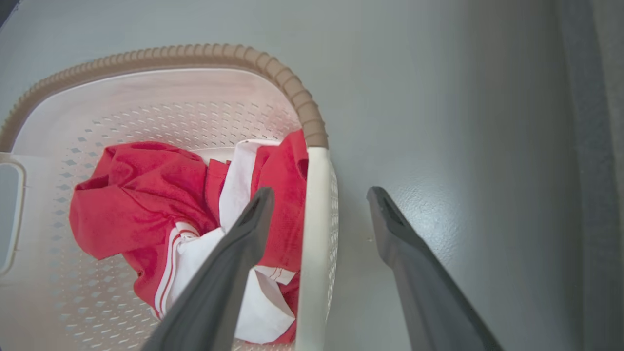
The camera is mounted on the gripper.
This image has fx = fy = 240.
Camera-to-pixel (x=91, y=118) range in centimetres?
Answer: Somewhere near 19.9 cm.
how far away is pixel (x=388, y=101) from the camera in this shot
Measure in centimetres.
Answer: It's about 22.2 cm away.
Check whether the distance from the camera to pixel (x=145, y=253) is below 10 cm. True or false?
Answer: False.
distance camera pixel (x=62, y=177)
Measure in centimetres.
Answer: Approximately 20.3 cm.
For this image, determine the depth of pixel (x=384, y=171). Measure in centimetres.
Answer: Looks like 22.7 cm.
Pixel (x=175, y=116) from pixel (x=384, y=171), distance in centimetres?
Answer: That's roughly 19.7 cm.
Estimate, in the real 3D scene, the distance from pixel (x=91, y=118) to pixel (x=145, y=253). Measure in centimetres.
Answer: About 12.6 cm, straight-line.
